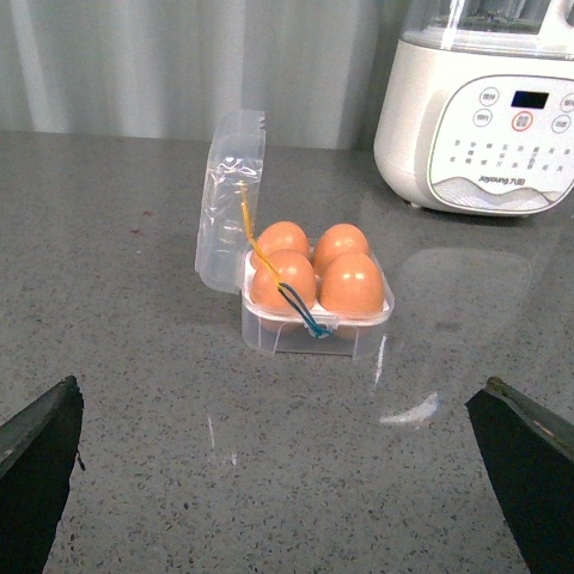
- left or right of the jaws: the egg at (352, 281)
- Pretty sure it's right.
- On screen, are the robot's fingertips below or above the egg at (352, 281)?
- The robot's fingertips appear below the egg at (352, 281) in the picture.
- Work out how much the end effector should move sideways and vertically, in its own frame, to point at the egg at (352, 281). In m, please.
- Go 0.067 m right and 0.075 m down.
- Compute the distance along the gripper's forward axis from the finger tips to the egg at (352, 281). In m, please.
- Approximately 0.188 m.
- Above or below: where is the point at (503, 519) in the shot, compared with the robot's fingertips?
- In the shot, the point at (503, 519) is below the robot's fingertips.
